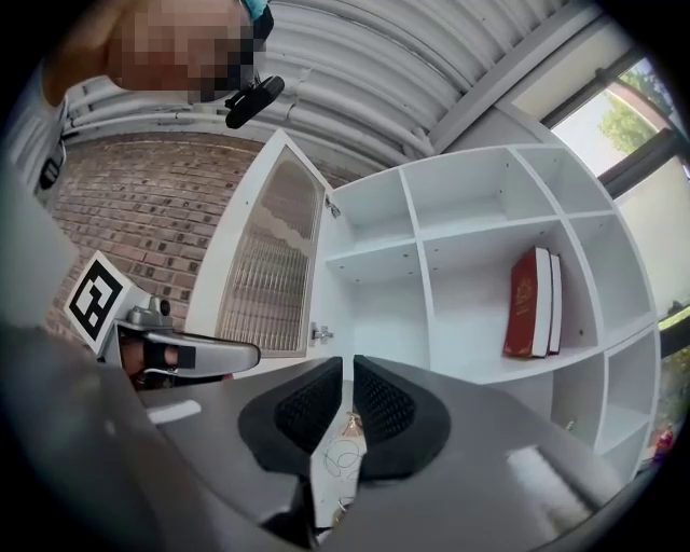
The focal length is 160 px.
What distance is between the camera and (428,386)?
0.06 meters

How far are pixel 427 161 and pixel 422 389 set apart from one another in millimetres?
644

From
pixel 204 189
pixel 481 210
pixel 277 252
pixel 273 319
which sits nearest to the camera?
pixel 273 319

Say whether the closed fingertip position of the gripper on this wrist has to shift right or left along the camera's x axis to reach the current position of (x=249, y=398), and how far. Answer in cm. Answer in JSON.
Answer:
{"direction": "left", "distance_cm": 3.0}

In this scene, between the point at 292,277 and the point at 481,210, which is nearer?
the point at 292,277

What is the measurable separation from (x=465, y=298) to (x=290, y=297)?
54.3 cm

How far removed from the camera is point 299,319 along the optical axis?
36.7 cm

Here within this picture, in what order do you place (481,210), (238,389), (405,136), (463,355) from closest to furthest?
(238,389) < (463,355) < (481,210) < (405,136)

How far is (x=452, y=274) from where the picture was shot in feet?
1.70

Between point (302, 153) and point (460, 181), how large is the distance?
593 mm

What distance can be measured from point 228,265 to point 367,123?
1.35 m

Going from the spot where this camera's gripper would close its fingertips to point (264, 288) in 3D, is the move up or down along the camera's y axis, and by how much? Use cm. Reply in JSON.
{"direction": "up", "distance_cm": 2.5}

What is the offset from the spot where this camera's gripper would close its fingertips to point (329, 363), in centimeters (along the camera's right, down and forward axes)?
(-0.3, 0.4, -1.2)

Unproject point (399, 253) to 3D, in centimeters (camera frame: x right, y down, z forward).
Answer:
(14.8, -5.6, 43.6)

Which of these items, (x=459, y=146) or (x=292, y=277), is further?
(x=459, y=146)

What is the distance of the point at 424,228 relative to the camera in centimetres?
65.3

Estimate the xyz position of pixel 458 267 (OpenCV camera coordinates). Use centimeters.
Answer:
(38.3, -2.1, 49.0)

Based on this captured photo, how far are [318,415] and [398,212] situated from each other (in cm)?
75.9

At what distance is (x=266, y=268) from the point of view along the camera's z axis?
31.1 centimetres

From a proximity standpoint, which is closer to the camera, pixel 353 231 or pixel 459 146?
pixel 353 231

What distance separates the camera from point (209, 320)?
19.8cm

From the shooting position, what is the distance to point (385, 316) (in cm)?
57.5

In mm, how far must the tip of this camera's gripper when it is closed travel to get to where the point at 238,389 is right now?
66

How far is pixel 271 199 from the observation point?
34.0 cm

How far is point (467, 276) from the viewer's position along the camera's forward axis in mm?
490

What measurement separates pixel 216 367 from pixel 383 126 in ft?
4.15

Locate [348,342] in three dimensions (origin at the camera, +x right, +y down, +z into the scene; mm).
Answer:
(11, 245, 558)
